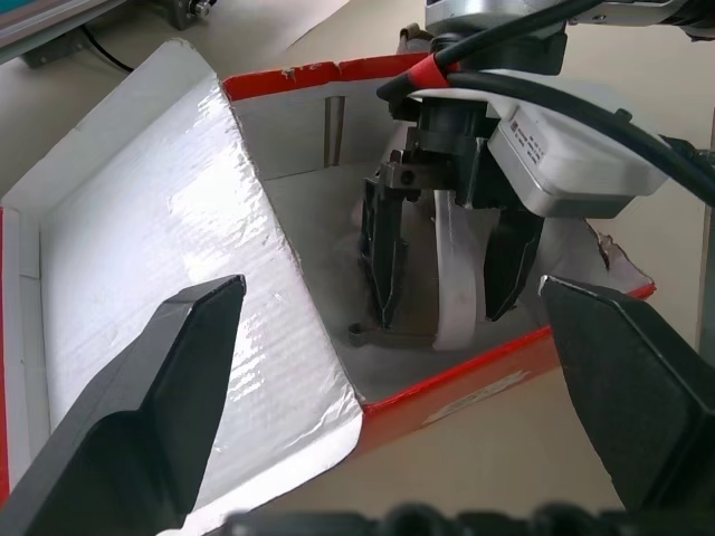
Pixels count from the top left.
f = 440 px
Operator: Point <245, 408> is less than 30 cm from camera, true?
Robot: Yes.
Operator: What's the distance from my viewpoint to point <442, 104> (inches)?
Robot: Point <442, 104> sits 7.1 in from the camera.
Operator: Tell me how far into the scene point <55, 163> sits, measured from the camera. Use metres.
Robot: From where the picture was taken, point <55, 163> is about 0.250 m away.
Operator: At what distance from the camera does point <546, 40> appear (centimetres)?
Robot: The range from the camera to point <546, 40> is 17.1 cm.
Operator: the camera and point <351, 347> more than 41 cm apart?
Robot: No.
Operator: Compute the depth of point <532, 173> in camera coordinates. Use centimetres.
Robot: Point <532, 173> is at a depth of 14.0 cm.
